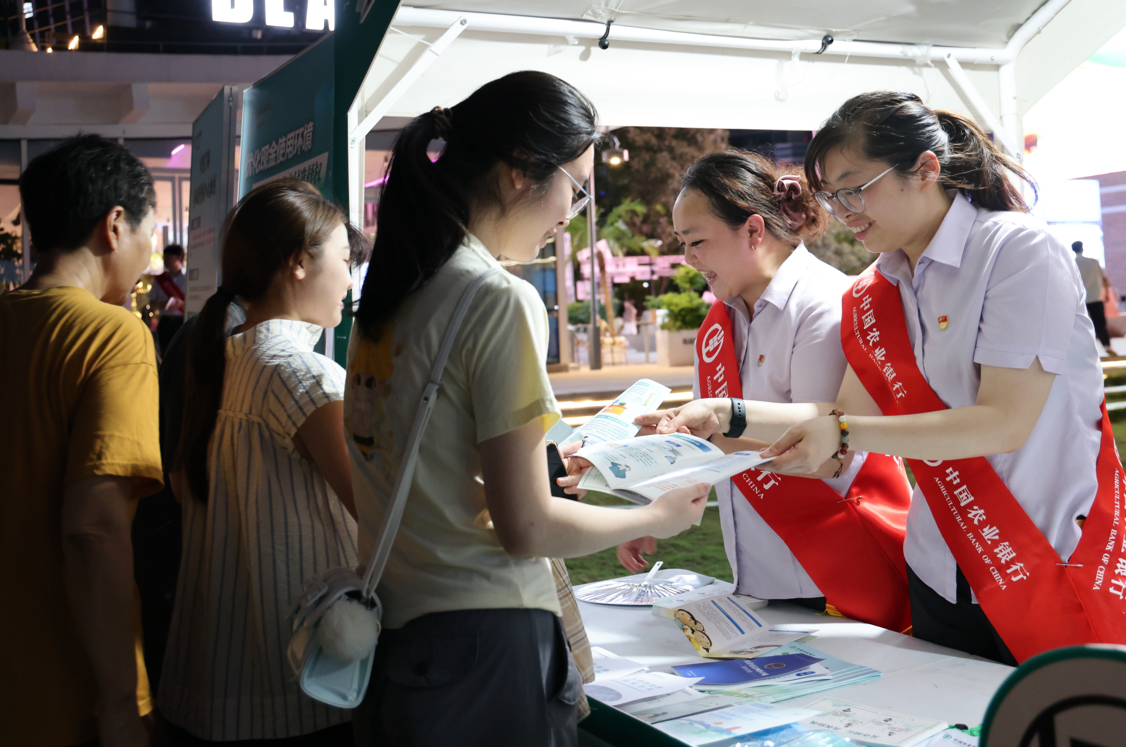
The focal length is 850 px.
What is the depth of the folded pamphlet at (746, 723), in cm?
119.0
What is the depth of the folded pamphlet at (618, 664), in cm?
150.5
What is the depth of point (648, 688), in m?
1.371
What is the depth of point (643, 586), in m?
1.995
